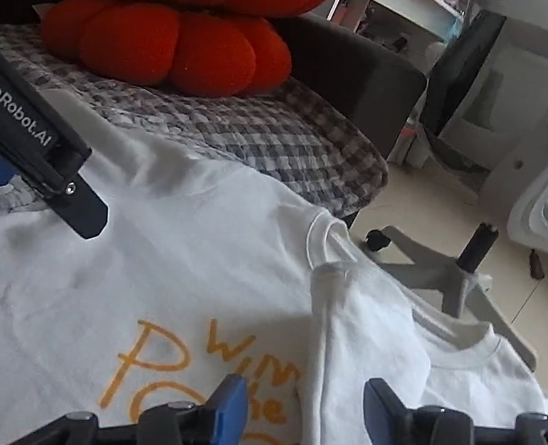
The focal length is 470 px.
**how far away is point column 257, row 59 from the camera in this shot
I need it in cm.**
The depth is 61.3cm.

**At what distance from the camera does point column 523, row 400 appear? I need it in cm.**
25.3cm from the camera.

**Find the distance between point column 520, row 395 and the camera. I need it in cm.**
I'd estimate 25.7cm.

